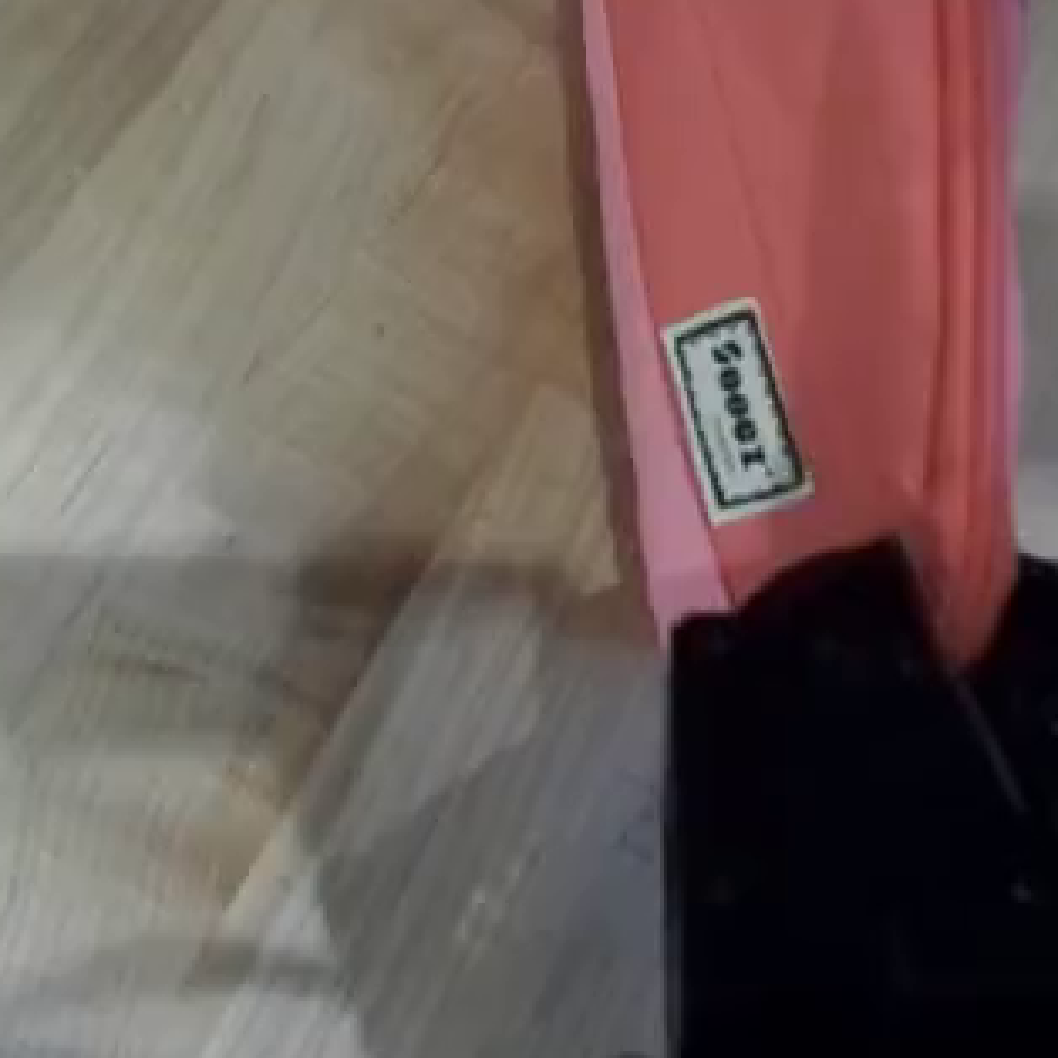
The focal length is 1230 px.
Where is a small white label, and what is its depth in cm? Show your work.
Position in the image: (739, 412)
Endpoints: (703, 313), (762, 510)
Size in the image = sqrt((762 - 703)^2 + (510 - 313)^2) = 206 px
Actual size: about 3.6 cm
Distance = focal length * actual size / size in the image = 1230 * 3.6 / 206 = 21.5 cm
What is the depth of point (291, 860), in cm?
22.0
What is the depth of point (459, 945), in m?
0.227
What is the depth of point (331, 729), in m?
0.226
